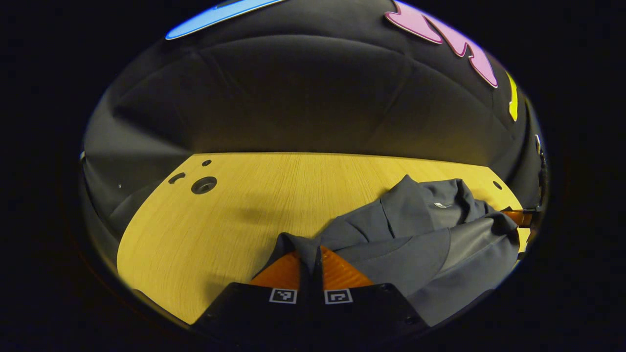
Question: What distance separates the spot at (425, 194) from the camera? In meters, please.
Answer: 0.222 meters.

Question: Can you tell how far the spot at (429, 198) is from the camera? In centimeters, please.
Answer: 21.9 centimeters.

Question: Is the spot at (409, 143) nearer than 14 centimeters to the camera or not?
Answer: Nope.

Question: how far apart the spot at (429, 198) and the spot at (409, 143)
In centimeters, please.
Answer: 15.0 centimeters.

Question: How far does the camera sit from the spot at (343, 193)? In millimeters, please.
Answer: 235 millimeters.

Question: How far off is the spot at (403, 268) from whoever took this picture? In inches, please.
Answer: 4.9 inches.

